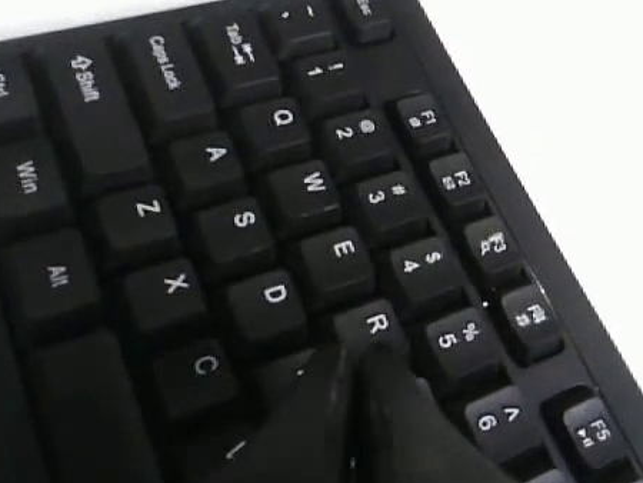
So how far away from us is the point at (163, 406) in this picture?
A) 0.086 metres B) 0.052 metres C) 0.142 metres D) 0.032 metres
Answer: C) 0.142 metres
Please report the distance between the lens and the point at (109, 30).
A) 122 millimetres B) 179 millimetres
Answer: B) 179 millimetres
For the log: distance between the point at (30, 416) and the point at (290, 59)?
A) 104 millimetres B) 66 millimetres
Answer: A) 104 millimetres
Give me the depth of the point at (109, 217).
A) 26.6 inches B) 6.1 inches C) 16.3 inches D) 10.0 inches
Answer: B) 6.1 inches
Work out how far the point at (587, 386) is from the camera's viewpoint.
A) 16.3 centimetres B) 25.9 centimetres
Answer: A) 16.3 centimetres
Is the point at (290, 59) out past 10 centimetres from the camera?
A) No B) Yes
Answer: B) Yes
